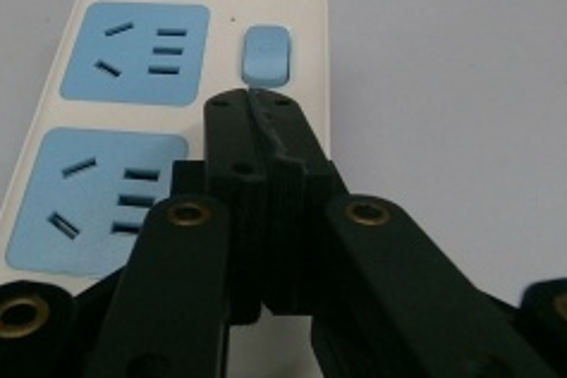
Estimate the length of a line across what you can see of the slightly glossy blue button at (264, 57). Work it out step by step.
Physical size ≈ 1.2 cm
Edges: (242, 57), (290, 57)
Size in the image = 290 - 242 = 48 px
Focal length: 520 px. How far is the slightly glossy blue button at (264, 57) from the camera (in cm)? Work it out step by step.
Distance = focal length × physical size / size in the image = 520 × 1.2 / 48 = 13.0 cm
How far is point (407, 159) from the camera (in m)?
0.14
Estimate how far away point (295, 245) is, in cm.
7.9
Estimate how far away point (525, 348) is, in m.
0.05
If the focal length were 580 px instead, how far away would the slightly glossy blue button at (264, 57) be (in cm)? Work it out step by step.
Distance = focal length × physical size / size in the image = 580 × 1.2 / 48 = 14.5 cm
